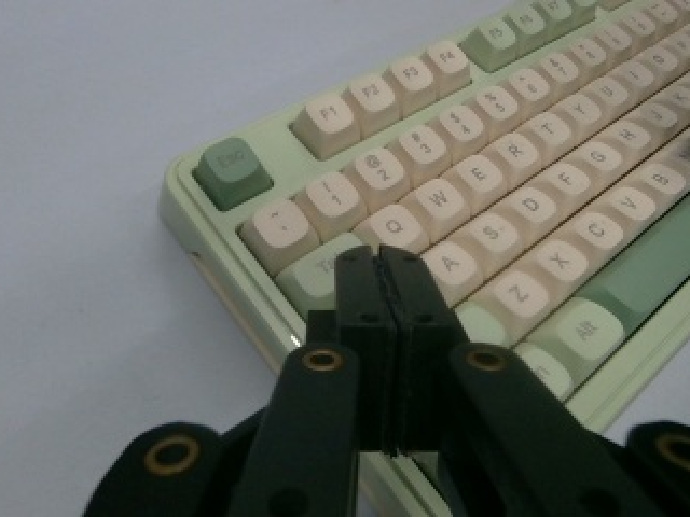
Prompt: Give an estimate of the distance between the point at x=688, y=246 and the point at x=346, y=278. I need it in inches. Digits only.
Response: 4.9

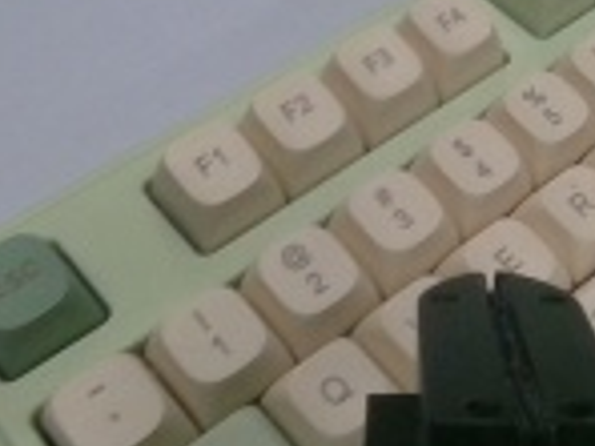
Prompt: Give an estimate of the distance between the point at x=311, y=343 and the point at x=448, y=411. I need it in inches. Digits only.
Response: 2.7

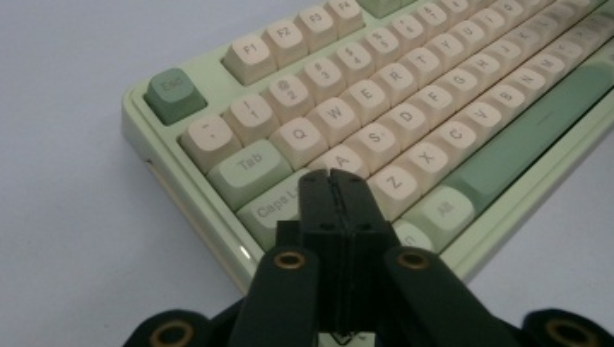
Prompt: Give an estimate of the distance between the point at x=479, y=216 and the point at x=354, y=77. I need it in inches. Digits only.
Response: 3.0

